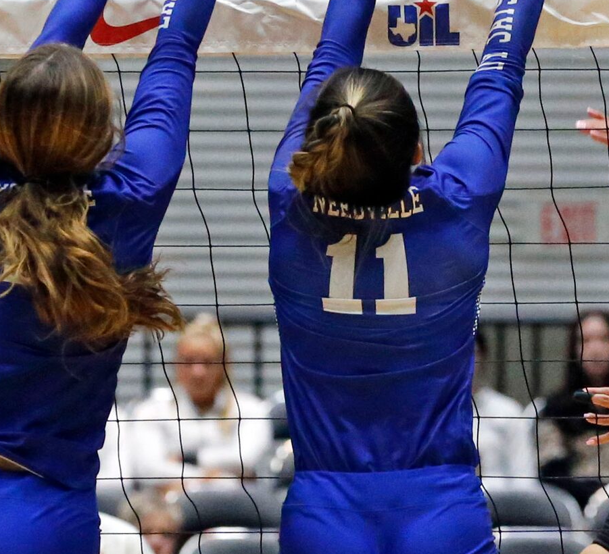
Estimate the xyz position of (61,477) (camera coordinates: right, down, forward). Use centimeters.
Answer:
(-47, 39, 692)

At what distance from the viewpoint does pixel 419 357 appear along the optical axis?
704 centimetres

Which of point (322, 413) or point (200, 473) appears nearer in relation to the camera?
point (322, 413)

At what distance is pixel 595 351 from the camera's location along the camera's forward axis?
14795 millimetres

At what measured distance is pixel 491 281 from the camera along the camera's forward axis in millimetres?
19905

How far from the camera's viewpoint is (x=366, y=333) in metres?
6.98

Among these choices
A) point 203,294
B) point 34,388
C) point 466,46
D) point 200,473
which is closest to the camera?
point 34,388

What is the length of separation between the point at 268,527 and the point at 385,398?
707cm

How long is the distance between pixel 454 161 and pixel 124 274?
770mm

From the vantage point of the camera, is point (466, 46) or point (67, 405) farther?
point (466, 46)

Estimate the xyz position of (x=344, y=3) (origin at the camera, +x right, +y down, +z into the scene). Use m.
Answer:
(0.08, -0.58, 7.53)

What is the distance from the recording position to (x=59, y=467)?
6.91m

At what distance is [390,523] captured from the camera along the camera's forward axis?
6957mm

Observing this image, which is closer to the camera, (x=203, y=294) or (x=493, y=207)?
(x=493, y=207)

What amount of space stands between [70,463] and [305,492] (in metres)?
0.49

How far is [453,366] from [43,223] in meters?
0.99

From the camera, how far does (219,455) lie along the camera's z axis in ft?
52.1

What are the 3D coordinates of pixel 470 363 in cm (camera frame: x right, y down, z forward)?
(35, 18, 740)

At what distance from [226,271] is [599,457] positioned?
7.97 metres

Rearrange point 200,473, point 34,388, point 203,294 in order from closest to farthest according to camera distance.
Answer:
point 34,388 < point 200,473 < point 203,294

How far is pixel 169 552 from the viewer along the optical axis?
13.4 m

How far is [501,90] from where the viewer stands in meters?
7.42

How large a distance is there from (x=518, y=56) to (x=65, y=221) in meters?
1.30
